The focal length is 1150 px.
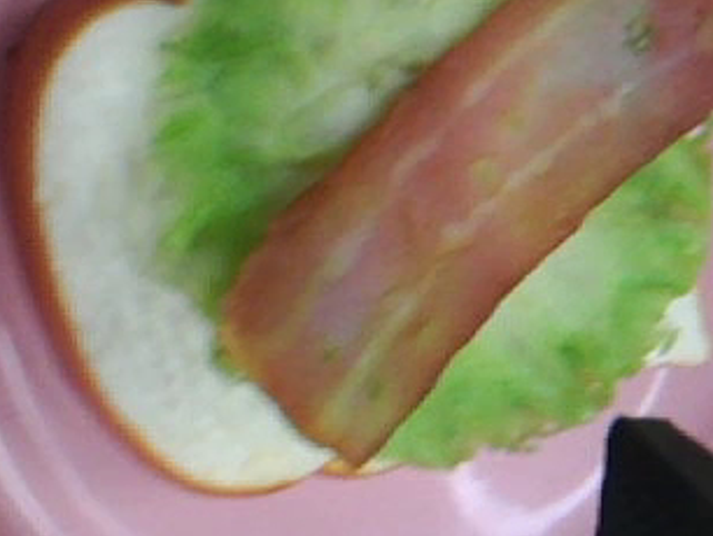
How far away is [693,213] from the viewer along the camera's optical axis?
9.35 inches

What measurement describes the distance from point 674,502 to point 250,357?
100mm

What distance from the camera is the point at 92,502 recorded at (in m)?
0.21

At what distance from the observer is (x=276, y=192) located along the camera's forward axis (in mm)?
194

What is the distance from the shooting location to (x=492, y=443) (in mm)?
224

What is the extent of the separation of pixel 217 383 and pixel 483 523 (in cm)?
8.3

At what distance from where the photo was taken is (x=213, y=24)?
187 millimetres

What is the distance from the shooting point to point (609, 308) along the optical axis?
23.3 centimetres

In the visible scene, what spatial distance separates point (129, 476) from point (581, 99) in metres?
0.11

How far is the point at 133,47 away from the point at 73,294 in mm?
42

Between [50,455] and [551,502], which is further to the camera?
[551,502]

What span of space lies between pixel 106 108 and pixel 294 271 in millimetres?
42

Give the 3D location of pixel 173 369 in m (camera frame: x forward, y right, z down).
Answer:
(0.196, -0.031, 0.017)

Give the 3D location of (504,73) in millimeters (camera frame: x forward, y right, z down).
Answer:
(207, 27, -35)

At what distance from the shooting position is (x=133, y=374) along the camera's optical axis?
0.19 meters

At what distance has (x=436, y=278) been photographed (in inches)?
8.25

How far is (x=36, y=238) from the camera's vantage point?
0.19 m

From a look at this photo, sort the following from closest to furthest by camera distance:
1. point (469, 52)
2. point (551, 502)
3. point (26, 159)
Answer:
point (26, 159) < point (469, 52) < point (551, 502)

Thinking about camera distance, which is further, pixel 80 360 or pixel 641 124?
pixel 641 124

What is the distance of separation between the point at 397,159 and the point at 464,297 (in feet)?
0.10

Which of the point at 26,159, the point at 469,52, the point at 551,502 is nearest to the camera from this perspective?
the point at 26,159

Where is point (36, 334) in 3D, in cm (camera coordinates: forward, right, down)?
(19.9, -5.6, 1.2)

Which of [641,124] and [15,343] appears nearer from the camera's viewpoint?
[15,343]
